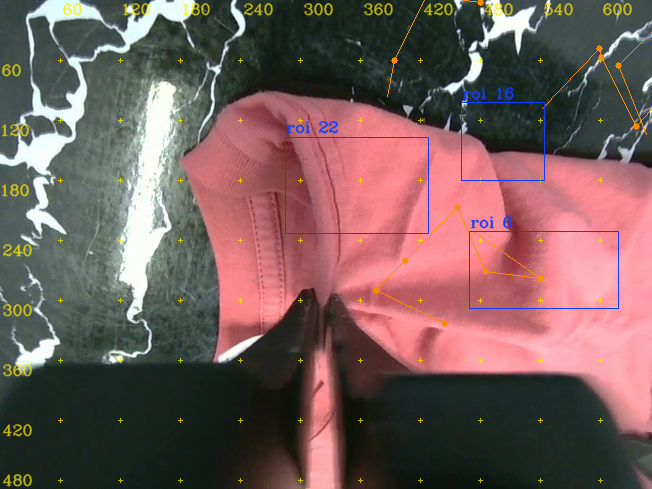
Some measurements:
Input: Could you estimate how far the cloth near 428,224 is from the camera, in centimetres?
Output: roughly 15.1 centimetres
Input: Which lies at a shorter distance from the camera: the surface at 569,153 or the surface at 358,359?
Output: the surface at 358,359
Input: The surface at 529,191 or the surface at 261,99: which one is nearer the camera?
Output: the surface at 261,99
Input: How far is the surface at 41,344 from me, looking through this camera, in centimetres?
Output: roughly 17.0 centimetres
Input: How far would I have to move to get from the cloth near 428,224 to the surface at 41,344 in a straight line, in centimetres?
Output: roughly 17.1 centimetres
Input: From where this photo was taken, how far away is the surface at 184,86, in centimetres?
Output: roughly 13.3 centimetres
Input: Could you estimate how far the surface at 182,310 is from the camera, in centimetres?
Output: roughly 17.4 centimetres
